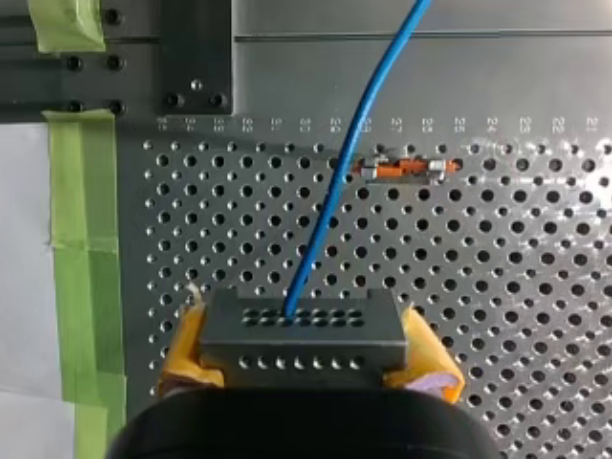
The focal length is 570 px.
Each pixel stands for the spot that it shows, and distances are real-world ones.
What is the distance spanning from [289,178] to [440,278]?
0.123 metres

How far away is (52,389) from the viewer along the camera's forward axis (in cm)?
43.5

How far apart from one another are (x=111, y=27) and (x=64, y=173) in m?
0.107

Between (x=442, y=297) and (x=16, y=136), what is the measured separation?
0.322 meters

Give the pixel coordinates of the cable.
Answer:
[337,192]

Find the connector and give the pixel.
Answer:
(305,339)

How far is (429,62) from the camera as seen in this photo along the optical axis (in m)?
0.373

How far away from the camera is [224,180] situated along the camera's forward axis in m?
0.398

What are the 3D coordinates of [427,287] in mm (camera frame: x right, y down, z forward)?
(82, 40, 390)

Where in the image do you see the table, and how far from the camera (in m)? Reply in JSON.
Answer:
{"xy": [559, 287], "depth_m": 0.380}

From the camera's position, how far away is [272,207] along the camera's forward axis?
0.397 m

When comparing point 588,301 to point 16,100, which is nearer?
point 588,301

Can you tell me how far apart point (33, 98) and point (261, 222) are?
0.620 ft

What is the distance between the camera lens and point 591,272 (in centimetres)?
37.7

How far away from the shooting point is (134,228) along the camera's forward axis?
16.18 inches

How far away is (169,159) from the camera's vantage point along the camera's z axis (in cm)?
40.1

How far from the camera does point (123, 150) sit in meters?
0.405

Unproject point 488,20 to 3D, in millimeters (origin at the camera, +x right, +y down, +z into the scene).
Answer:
(113, -130, 365)

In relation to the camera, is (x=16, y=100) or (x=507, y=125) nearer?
(x=507, y=125)
